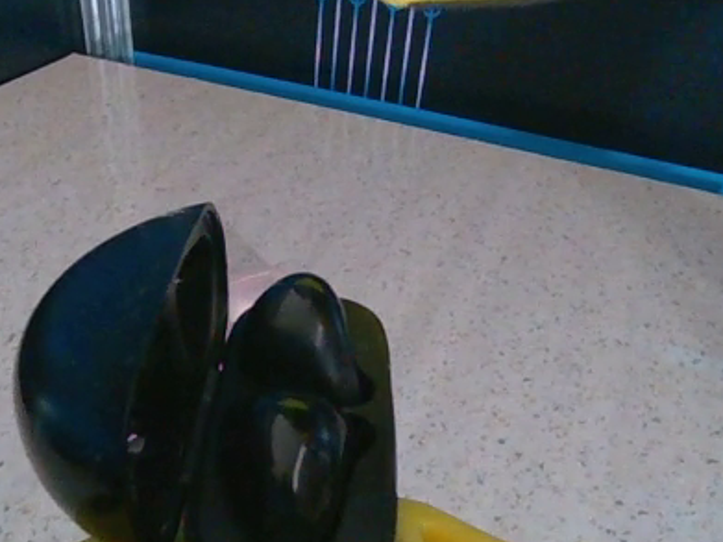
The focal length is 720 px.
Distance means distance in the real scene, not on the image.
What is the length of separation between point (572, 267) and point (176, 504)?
457 millimetres

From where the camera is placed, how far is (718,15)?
595 mm

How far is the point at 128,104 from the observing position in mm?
666

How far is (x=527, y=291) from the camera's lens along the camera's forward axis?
1.537 ft

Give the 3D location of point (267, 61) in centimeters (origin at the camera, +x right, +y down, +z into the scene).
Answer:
(-10.1, -22.2, 76.2)

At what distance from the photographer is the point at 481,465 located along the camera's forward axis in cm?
34.6

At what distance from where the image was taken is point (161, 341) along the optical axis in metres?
0.07

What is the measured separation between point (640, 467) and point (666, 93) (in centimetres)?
39.1

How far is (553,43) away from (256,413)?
64.4 cm

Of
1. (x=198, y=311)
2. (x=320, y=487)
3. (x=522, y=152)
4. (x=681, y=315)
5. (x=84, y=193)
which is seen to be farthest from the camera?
(x=522, y=152)

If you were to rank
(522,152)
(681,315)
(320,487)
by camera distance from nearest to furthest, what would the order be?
1. (320,487)
2. (681,315)
3. (522,152)

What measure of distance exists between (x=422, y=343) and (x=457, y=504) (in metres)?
0.11

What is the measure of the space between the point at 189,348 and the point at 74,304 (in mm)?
16

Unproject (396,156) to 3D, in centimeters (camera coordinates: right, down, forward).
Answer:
(2.8, -9.6, 61.4)

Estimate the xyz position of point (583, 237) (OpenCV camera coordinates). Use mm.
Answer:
(156, -23, 528)

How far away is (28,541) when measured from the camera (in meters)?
0.28

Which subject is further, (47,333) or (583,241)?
(583,241)

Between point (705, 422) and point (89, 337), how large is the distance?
0.39 m

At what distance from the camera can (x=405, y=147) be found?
2.063ft

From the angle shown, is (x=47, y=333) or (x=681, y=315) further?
(x=681, y=315)

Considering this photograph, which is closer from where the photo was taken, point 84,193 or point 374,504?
point 374,504

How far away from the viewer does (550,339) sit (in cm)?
43.0

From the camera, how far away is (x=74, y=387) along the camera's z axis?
0.06 metres
